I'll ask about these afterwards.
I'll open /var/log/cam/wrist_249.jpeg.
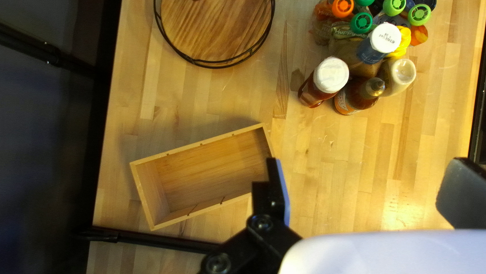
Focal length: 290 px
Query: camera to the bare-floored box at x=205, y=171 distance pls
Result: about 61 cm
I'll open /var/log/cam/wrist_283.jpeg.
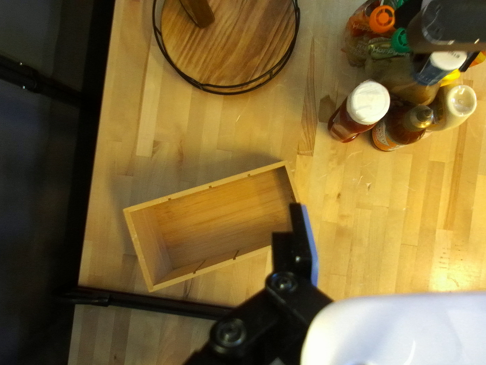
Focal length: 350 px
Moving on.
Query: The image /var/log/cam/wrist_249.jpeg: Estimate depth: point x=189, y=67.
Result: about 63 cm
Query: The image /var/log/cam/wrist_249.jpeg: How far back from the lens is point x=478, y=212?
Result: about 12 cm
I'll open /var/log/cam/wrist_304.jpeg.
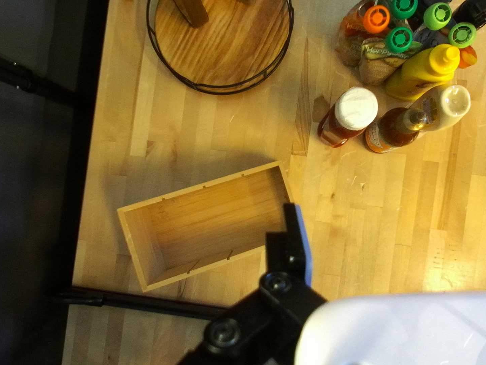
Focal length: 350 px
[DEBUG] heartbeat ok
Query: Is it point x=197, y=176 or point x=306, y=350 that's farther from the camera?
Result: point x=197, y=176
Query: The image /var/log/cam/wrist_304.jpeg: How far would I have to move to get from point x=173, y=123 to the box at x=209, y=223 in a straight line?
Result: about 19 cm
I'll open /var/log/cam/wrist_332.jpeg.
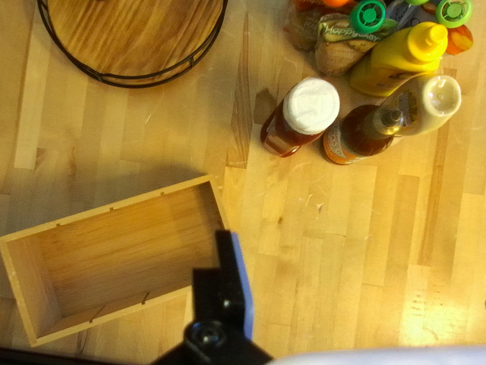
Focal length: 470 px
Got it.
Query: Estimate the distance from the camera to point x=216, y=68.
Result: about 63 cm
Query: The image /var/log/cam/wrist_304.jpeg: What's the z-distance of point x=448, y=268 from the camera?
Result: about 59 cm
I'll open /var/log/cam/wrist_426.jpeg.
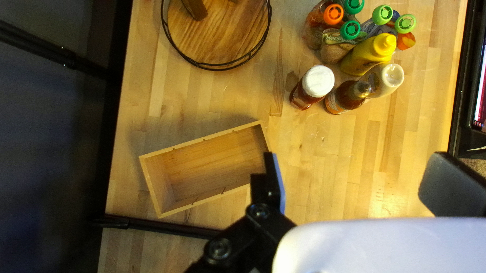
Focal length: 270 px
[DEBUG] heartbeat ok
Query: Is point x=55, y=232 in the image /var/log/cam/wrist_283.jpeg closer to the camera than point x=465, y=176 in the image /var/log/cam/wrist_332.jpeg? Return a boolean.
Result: false
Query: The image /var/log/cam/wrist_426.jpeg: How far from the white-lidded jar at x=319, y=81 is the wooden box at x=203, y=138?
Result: about 24 cm
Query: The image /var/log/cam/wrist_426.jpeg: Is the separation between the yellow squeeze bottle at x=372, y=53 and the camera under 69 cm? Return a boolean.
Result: true
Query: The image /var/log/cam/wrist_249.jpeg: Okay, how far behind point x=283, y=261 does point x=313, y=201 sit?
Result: about 53 cm
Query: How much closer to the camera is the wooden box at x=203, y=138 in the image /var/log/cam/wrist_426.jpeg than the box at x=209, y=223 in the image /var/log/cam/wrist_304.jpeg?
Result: 8 cm
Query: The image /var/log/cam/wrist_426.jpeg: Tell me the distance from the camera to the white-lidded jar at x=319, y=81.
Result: about 46 cm
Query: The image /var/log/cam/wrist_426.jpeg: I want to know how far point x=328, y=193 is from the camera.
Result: about 61 cm
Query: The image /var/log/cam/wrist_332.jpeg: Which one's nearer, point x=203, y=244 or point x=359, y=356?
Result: point x=359, y=356
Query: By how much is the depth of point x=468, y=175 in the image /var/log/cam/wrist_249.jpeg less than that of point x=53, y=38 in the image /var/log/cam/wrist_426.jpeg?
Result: 49 cm
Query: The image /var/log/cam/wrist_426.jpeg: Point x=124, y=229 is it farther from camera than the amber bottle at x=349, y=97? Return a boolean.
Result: true
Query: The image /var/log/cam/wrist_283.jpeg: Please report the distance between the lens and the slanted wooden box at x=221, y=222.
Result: about 61 cm
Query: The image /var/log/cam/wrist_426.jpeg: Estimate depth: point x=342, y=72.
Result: about 61 cm
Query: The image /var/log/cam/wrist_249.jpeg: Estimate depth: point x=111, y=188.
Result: about 63 cm
